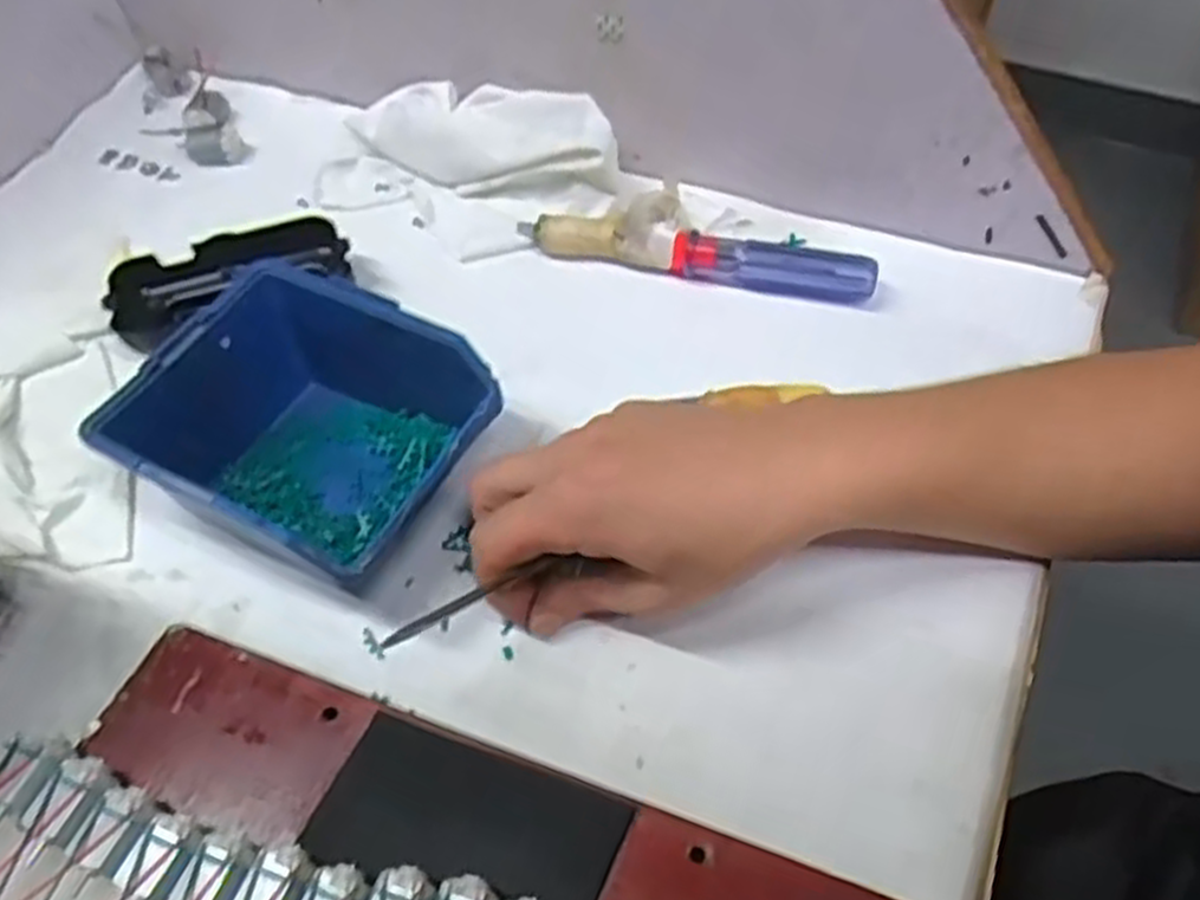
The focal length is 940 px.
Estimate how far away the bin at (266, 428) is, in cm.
38.9
